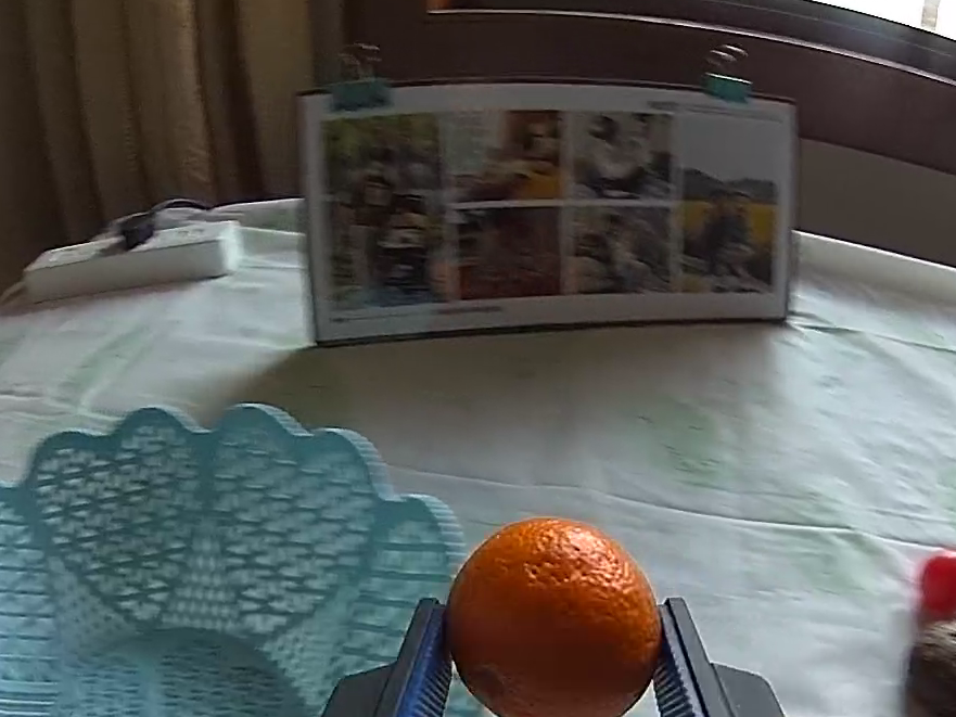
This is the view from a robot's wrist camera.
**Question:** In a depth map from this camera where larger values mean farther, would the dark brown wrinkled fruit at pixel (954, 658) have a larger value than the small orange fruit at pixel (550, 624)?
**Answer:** Yes.

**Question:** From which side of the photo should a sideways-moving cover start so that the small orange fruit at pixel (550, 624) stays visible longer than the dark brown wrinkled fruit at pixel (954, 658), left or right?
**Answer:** Right.

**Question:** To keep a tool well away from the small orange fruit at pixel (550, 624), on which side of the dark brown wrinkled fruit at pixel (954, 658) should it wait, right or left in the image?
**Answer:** Right.

